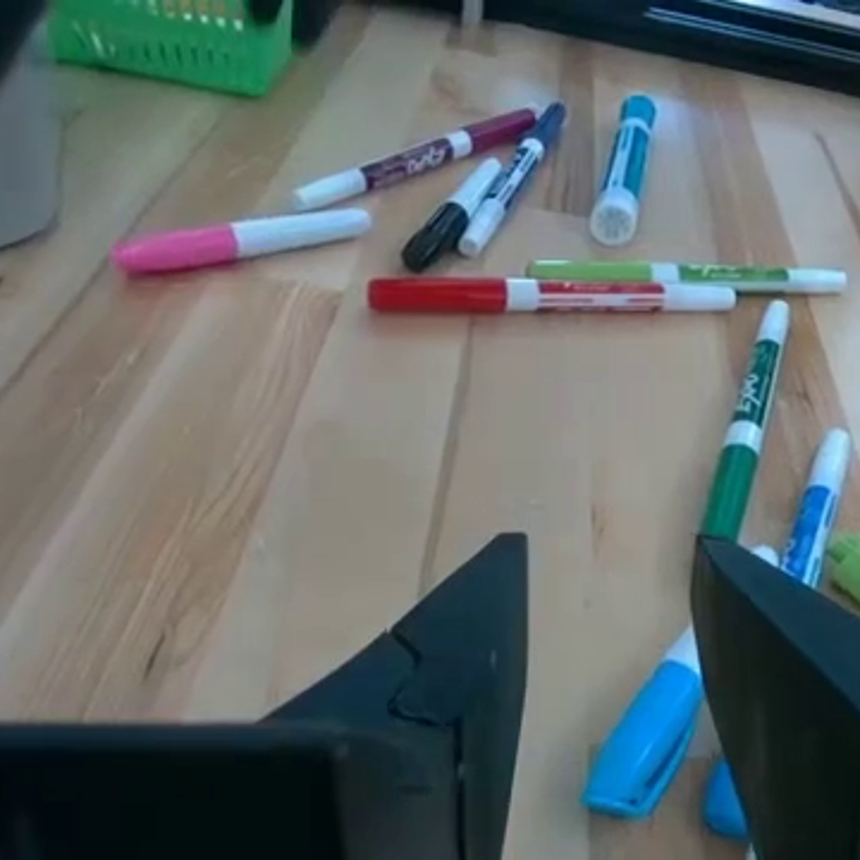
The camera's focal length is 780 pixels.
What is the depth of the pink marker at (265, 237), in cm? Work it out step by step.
Actual size: about 8.7 cm
Opposite edges: (116, 260), (371, 221)
Size in the image = sqrt((371 - 116)^2 + (260 - 221)^2) = 258 px
Distance from the camera = focal length * actual size / size in the image = 780 * 8.7 / 258 = 26.3 cm
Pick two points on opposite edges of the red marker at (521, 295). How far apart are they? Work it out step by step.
Actual size: about 13.5 cm
Opposite edges: (369, 295), (734, 295)
Size in the image = 734 - 369 = 365 px
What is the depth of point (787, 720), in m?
0.07
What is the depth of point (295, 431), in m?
0.22
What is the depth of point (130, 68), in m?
0.34
